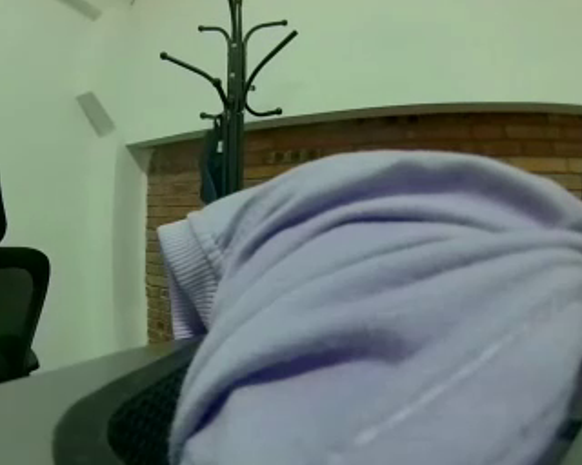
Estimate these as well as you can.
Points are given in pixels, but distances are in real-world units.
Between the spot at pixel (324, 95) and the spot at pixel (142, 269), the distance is 45.7 in.
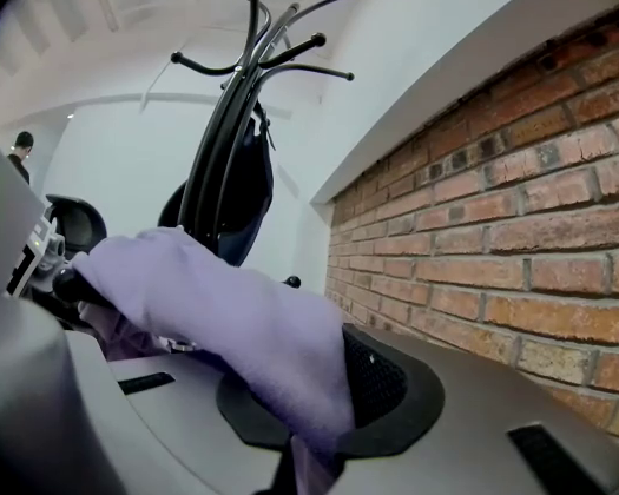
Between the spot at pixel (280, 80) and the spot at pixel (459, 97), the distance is 58.4 in.
